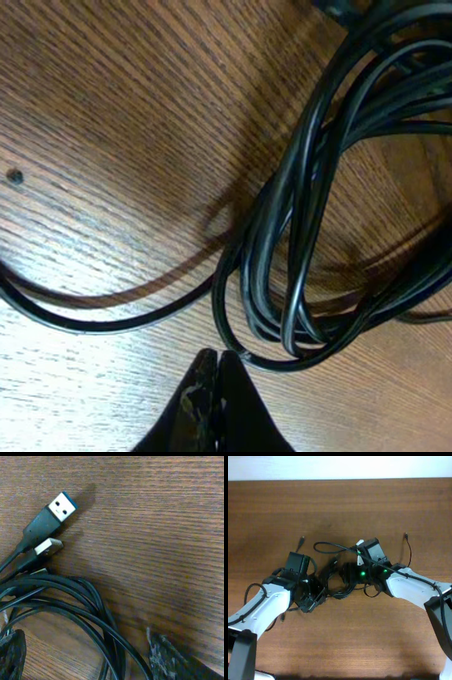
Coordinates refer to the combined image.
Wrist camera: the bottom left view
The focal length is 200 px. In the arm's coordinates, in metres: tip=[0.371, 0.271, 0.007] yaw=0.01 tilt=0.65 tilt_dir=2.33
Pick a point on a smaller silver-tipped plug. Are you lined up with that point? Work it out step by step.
Smaller silver-tipped plug: at (48, 548)
Going straight down, the gripper lands at: (97, 636)
Error right in the image ≈ -0.033 m
Error up in the image ≈ 0.047 m
Image right, in the arm's axes = (cos(yaw), sin(yaw)) = (cos(0.01), sin(0.01)) = (1.000, 0.010)
Image up, in the arm's axes = (-sin(yaw), cos(yaw)) = (-0.010, 1.000)
Move = error right × image right + error up × image up = -0.033 × (1.000, 0.010) + 0.047 × (-0.010, 1.000) = (-0.033, 0.047) m
Goal = tip + move = (0.371, 0.271) + (-0.033, 0.047) = (0.338, 0.318) m
Length of the move = √((-0.033)² + 0.047²) = 0.057 m
Lined up (within 0.02 m)? 0.057 ≥ 0.02, so no
